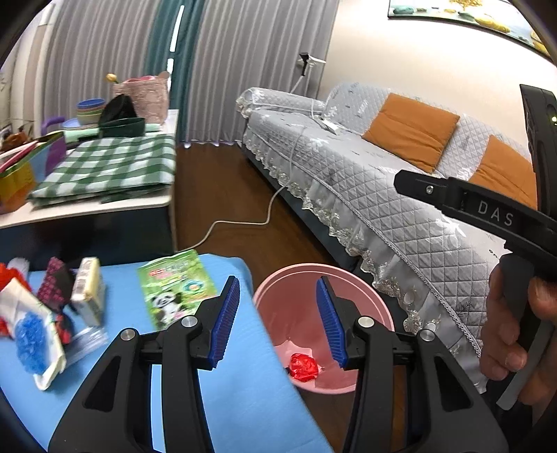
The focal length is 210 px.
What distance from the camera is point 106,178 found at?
9.01 inches

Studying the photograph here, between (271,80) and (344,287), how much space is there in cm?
212.6

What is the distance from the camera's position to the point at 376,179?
0.563 metres

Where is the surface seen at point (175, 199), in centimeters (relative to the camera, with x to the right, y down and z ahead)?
(-52.6, -14.4, 100.3)

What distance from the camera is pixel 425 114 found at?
0.835 metres

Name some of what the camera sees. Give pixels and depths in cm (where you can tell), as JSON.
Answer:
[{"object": "green panda packet", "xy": [176, 289], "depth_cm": 24.2}, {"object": "cream-coloured packet", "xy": [87, 289]}, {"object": "blue table", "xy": [223, 401], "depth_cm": 16.0}, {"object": "red wrapper", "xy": [304, 366], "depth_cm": 45.3}, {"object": "green checked cloth", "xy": [108, 167], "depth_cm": 26.7}, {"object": "pink bin", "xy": [348, 275], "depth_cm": 40.1}]

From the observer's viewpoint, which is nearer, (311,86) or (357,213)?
(357,213)

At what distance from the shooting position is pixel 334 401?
396 millimetres

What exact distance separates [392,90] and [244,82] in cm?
133.9

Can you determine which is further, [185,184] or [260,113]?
[260,113]

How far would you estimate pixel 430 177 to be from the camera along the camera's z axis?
0.112 m

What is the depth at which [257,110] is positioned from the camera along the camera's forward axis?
4.469 ft

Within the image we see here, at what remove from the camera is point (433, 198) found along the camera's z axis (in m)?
0.109

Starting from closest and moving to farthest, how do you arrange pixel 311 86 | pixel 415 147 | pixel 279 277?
pixel 279 277, pixel 415 147, pixel 311 86

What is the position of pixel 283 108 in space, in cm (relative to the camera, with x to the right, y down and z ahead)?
(3.4, -92.3, 149.5)

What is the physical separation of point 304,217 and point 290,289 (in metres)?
0.549

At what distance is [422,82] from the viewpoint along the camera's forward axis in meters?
0.933

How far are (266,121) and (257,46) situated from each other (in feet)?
3.784
